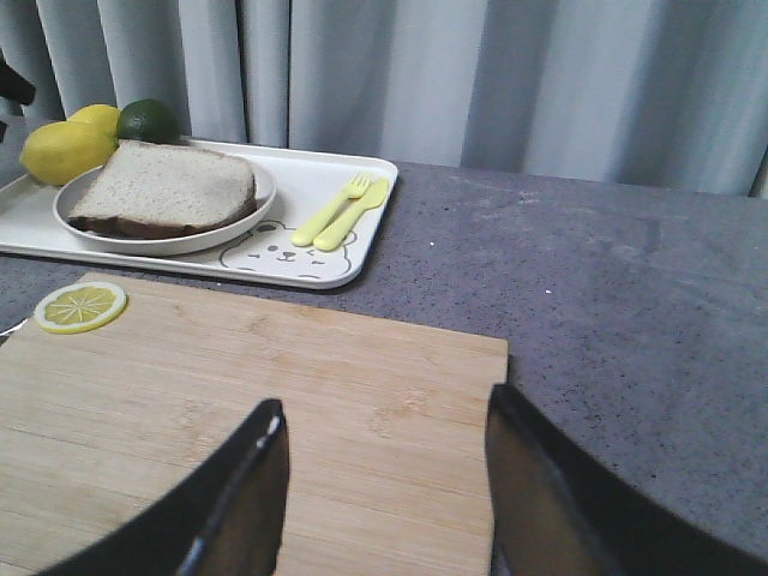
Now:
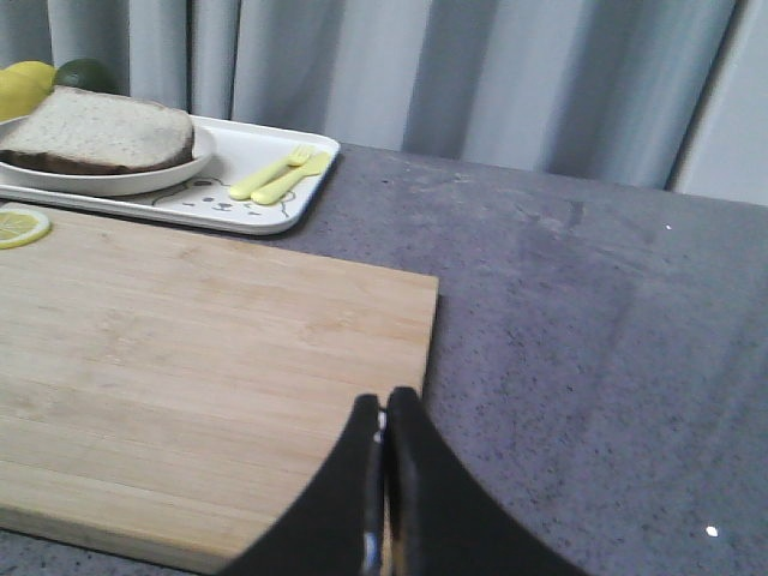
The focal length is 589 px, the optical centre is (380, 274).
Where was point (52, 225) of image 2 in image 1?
[128, 298]
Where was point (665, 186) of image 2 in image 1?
[750, 191]
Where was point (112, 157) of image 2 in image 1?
[178, 216]
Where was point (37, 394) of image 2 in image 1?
[127, 509]
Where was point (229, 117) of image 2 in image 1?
[287, 140]
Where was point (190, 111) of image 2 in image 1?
[248, 137]
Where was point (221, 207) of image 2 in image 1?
[285, 256]
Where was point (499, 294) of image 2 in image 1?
[573, 351]
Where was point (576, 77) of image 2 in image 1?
[650, 81]
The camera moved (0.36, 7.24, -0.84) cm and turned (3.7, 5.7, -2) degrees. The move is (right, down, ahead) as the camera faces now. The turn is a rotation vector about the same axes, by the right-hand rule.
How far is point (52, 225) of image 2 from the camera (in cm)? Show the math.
Same point in image 1: (128, 298)
Lens distortion: small
Corrected for the turn = (128, 298) rotated by (-3.7, -5.7, 2) degrees = (53, 328)
Shift in y = 328 − 225 = 103 px
Pixels from centre = 328 − 274 = 54 px
Depth = (focal length × move down − pixels from centre × move ahead) ÷ shift = (589 × 7.24 − 54 × (-0.84)) ÷ 103 = (4264.36 − (-45.36)) ÷ 103 = 4309.72 ÷ 103 = 41.8 cm
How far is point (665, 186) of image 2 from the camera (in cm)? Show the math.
Same point in image 1: (750, 191)
Lens distortion: small
Corrected for the turn = (750, 191) rotated by (-3.7, -5.7, 2) degrees = (673, 244)
Shift in y = 244 − 186 = 58 px
Pixels from centre = 244 − 274 = -30 px
Depth = (focal length × move down − pixels from centre × move ahead) ÷ shift = (589 × 7.24 − (-30) × (-0.84)) ÷ 58 = (4264.36 − 25.2) ÷ 58 = 4239.16 ÷ 58 = 73.1 cm
